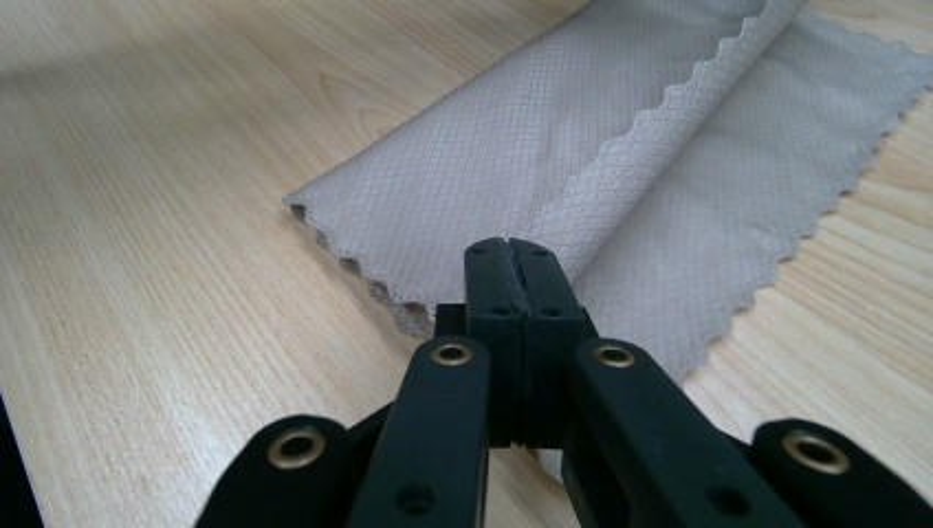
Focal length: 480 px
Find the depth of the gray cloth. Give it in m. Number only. 0.153
